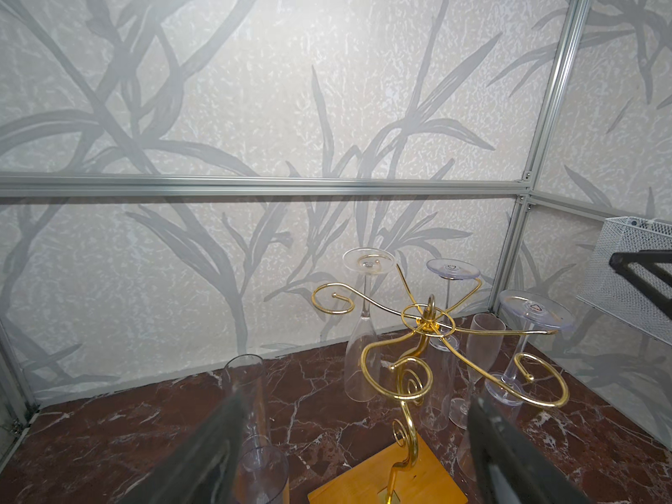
Input: Straight-line distance, the spot at pixel (x=227, y=143) to the spot at pixel (x=402, y=32) (centimetres)? Tell me briefly.
Output: About 41.1 centimetres.
Input: Along the viewing direction, how far away is the spot at pixel (x=613, y=323) (centimetres)? Tell me briefly.
Output: Depth: 63.6 centimetres.
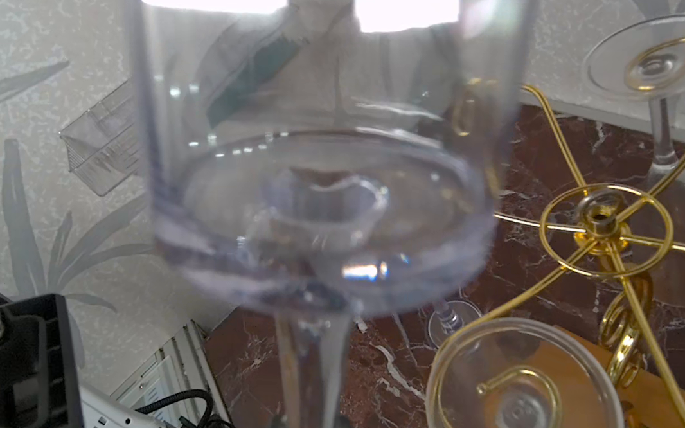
Input: Straight-line distance, the spot at pixel (x=560, y=107) to the spot at pixel (x=260, y=389) (centimetres)? Tell me briefly.
Output: About 66.0 centimetres.
Input: Along the viewing direction, how far away is the spot at pixel (x=369, y=378) (centimetres)? Tell me briefly.
Output: Depth: 61.0 centimetres.
